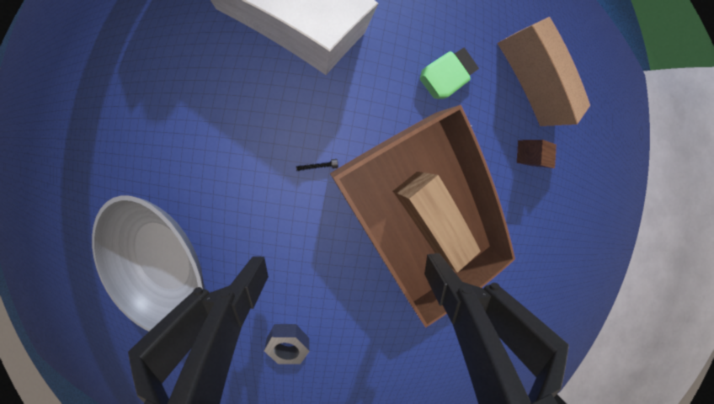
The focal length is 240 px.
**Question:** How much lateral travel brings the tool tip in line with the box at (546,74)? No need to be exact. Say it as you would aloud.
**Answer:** right seventeen centimetres

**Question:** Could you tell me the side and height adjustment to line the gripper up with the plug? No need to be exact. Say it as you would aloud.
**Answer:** right seven centimetres and up twelve centimetres

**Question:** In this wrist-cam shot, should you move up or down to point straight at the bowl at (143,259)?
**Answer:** down

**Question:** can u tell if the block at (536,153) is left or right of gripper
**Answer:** right

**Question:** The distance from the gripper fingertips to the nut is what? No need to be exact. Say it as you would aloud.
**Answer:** eleven centimetres

